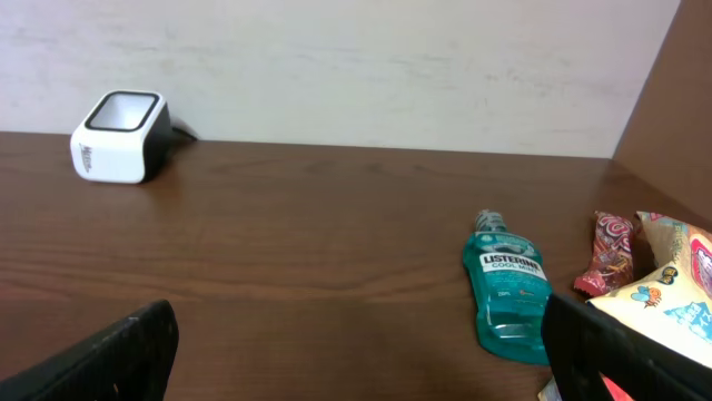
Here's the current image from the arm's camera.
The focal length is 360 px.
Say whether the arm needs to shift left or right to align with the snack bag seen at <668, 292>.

Right!

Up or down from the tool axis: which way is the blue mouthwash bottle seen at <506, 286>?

The gripper should go down.

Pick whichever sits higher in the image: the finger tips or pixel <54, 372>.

The finger tips are higher in the image.

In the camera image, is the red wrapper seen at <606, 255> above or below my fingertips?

In the camera image, the red wrapper seen at <606, 255> is above the fingertips.

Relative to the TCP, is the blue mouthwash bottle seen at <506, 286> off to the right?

yes

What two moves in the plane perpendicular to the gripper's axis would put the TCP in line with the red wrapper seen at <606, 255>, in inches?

You'd move 10.7in to the right and 5.7in down.

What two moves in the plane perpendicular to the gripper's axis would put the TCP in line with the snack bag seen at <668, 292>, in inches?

Move the gripper 9.4in to the right and 4.2in down.

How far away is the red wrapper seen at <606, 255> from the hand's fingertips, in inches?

The red wrapper seen at <606, 255> is 15.8in away.

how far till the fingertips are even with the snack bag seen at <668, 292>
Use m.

0.147m along the approach axis.

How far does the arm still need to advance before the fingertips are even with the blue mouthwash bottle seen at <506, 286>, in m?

Close to 0.176m.

